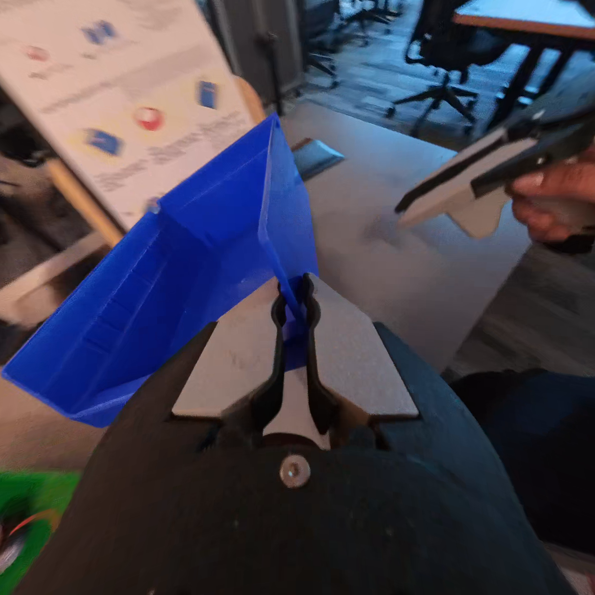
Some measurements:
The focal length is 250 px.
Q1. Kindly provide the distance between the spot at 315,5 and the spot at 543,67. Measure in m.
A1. Straight line: 2.07 m.

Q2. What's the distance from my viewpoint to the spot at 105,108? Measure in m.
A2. 0.36 m or so.

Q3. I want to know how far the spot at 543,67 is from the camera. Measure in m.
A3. Roughly 2.21 m from the viewpoint.

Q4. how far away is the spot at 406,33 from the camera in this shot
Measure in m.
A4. Roughly 2.94 m from the viewpoint.

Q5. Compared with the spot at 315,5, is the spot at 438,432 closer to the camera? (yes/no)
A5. yes

